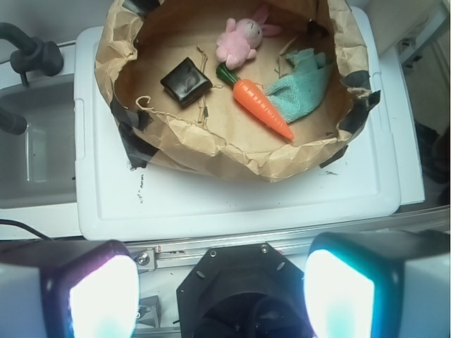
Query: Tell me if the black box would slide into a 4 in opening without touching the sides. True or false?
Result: True.
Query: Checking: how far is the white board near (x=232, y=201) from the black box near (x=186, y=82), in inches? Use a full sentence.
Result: The direct distance between the white board and the black box works out to 6.1 in.
